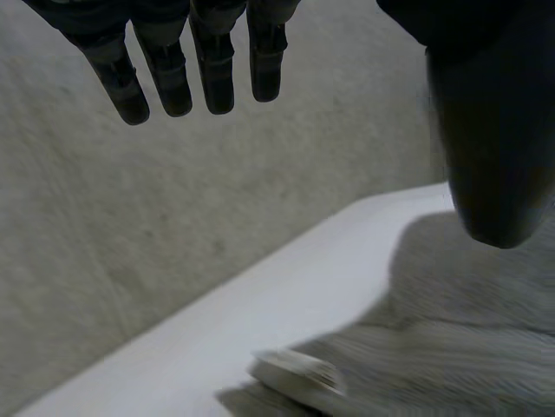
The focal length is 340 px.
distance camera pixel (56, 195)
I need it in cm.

53.7 cm

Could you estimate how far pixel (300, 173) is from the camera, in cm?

83.9 cm

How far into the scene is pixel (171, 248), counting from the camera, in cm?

63.4 cm

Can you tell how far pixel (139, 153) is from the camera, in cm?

62.0 cm

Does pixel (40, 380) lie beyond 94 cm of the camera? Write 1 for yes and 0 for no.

0

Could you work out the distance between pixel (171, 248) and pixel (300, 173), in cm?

36.5 cm

